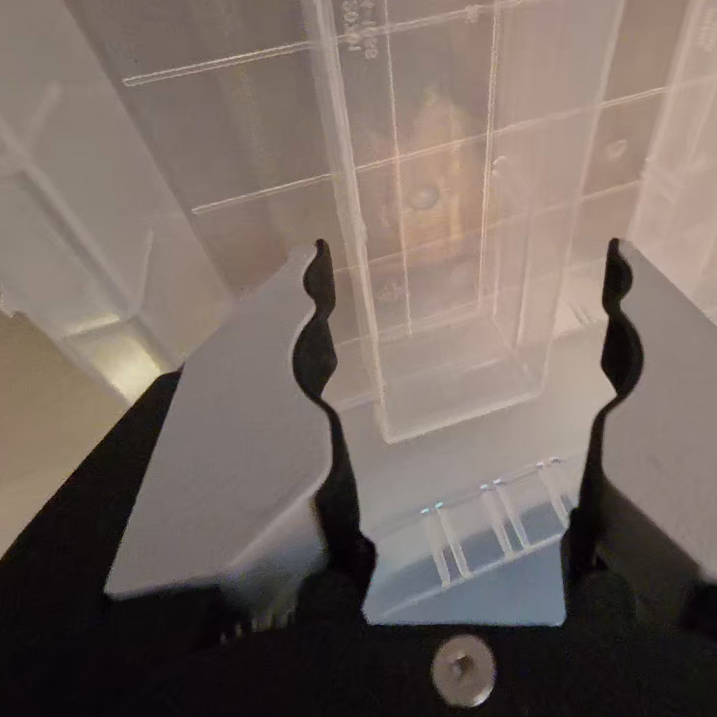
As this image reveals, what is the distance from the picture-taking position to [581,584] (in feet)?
0.197

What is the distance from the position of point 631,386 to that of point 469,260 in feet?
0.328

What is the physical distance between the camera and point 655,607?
0.066 meters

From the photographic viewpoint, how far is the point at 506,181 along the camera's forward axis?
157 mm

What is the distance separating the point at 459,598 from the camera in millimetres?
191

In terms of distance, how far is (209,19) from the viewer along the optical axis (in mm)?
116

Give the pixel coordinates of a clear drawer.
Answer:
[467, 152]

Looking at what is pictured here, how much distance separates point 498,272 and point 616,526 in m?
0.125

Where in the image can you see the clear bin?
(54,137)

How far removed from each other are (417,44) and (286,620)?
0.122 metres

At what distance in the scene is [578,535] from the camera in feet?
0.571

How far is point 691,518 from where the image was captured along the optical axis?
0.062 m

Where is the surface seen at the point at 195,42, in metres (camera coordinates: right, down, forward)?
(-0.033, -0.069, 0.120)

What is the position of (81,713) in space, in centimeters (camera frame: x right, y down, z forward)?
(-2.3, 3.2, 6.0)

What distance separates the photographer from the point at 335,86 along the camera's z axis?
125 millimetres
